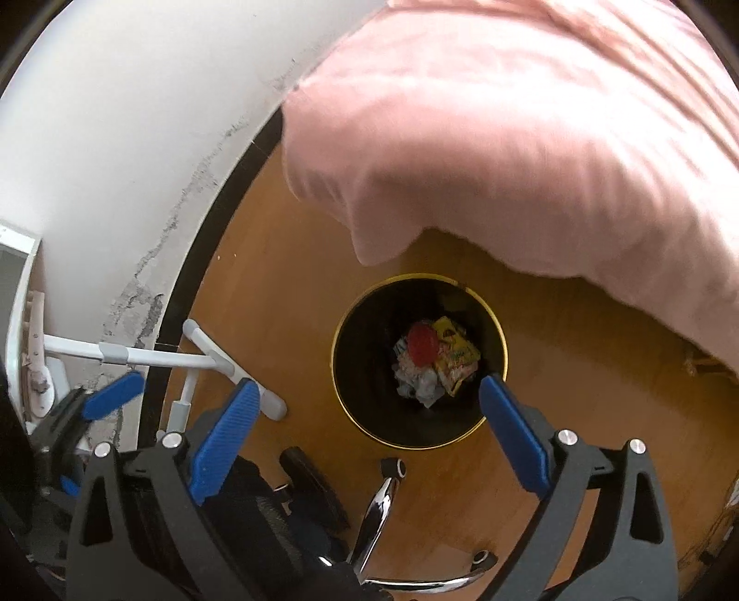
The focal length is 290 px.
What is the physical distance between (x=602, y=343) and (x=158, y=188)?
122.2 cm

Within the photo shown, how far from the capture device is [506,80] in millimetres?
212

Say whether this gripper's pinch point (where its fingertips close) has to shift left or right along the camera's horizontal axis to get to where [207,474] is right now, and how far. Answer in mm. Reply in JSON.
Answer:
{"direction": "left", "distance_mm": 49}

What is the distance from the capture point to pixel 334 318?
2.261ft

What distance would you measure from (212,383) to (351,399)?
0.614 m

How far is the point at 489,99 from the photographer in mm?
204

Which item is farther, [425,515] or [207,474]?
[425,515]

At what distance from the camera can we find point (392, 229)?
1.185ft

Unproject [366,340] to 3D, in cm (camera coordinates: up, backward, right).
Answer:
(-6.5, -49.9, -1.0)

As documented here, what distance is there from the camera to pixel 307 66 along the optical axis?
0.824 m

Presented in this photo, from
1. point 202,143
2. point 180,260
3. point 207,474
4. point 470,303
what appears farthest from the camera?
point 180,260

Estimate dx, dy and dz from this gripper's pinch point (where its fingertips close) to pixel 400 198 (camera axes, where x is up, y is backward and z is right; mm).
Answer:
(147, -154, 28)

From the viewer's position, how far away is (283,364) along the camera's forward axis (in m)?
0.714

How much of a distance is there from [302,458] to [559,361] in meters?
0.636

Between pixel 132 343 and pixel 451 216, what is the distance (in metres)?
1.017

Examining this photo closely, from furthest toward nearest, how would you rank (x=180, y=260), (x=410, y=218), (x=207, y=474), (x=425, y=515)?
(x=180, y=260) > (x=425, y=515) > (x=410, y=218) > (x=207, y=474)

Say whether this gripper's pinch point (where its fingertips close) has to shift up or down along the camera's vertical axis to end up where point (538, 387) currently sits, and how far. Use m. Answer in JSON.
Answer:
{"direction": "down", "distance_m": 0.137}

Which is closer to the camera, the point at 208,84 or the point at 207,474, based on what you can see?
the point at 207,474

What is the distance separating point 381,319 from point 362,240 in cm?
16.6

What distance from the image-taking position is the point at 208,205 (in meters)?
0.805

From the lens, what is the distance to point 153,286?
0.730 metres

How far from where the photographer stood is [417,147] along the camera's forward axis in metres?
0.219

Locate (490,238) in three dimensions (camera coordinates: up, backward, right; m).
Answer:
(0.077, -0.312, 0.141)

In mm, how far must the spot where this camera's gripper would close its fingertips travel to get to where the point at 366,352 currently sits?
386

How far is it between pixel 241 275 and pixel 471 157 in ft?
2.621

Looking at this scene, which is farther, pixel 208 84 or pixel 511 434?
pixel 208 84

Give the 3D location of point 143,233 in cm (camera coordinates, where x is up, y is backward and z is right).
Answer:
(21.1, -63.5, -69.0)
